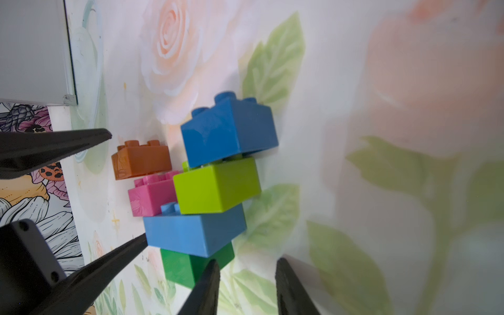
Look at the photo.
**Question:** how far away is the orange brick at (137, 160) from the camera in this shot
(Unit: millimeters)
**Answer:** It's roughly 127 millimeters from the lens.

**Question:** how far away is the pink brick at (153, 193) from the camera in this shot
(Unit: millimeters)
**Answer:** It's roughly 121 millimeters from the lens.

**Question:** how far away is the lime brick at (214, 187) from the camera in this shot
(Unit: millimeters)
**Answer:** It's roughly 81 millimeters from the lens.

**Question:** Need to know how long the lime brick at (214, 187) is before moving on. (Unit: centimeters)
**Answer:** I'd say 4.5 centimeters.

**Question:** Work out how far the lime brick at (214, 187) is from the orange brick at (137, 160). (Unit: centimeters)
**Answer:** approx 8.0 centimeters

